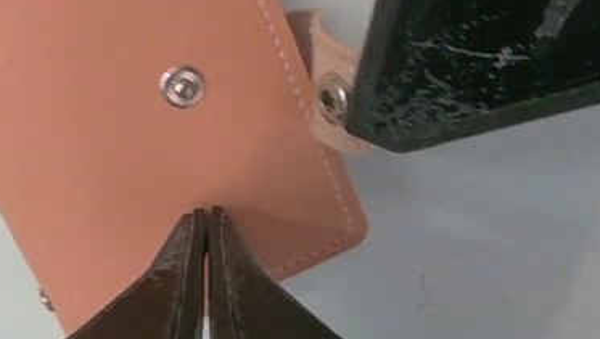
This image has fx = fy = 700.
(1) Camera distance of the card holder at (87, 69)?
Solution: approx. 12.9 centimeters
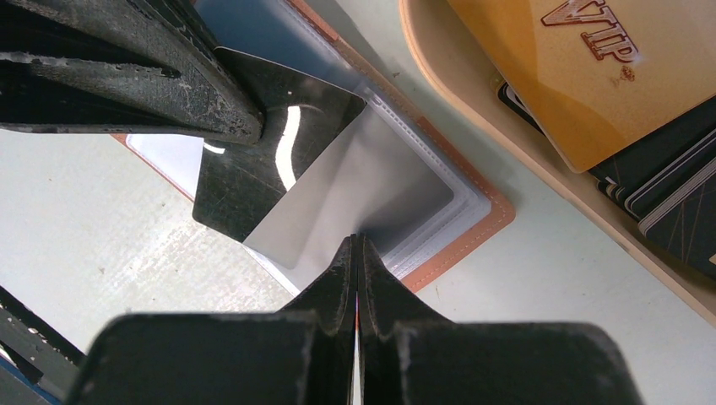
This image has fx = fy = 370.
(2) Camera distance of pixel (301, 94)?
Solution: approx. 13.2 centimeters
